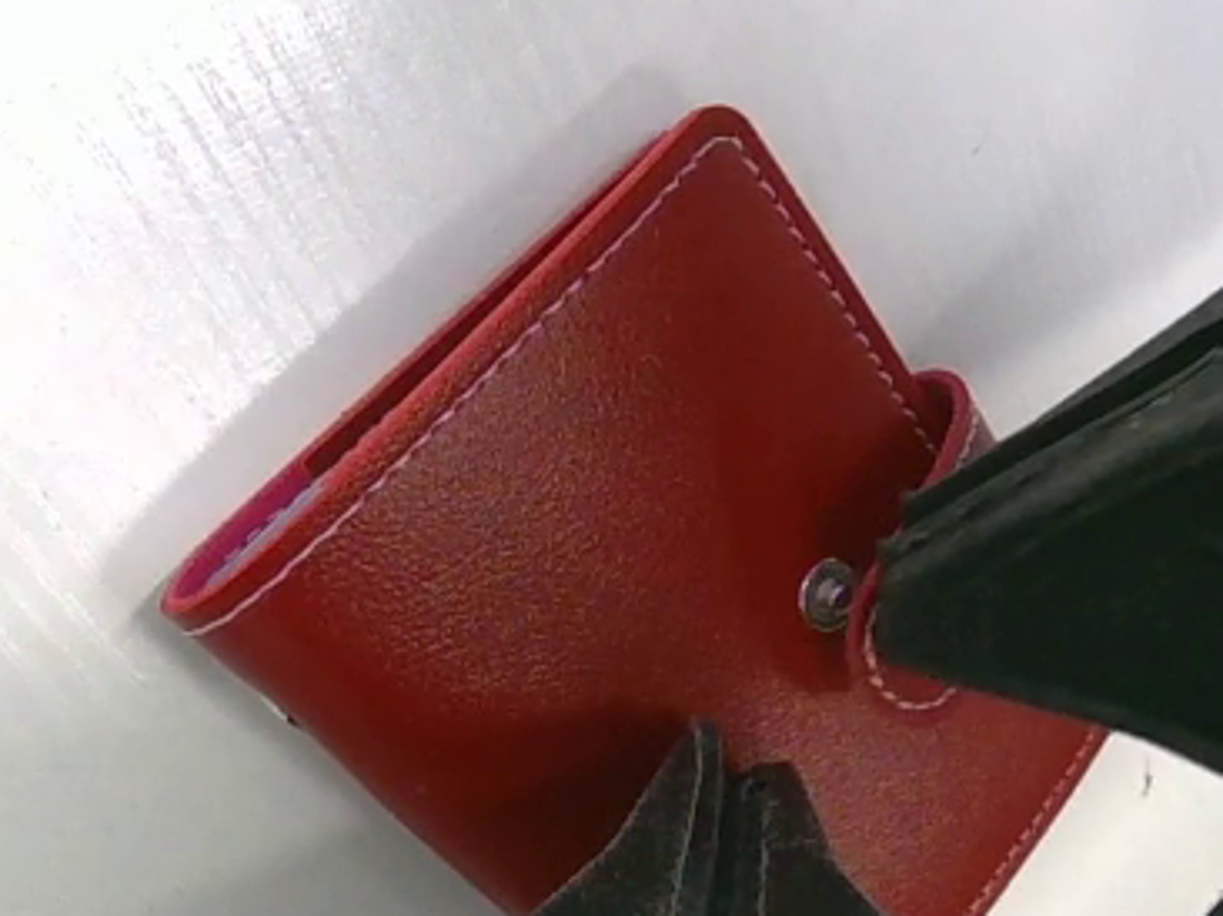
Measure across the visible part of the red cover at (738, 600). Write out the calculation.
Real size ≈ 8.0 cm
Endpoints: (448, 861), (966, 398)
Size in the image = √((966 − 448)² + (861 − 398)²) = 695 px
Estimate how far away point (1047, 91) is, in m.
0.177
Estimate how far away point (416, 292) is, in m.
0.134
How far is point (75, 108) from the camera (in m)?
0.113
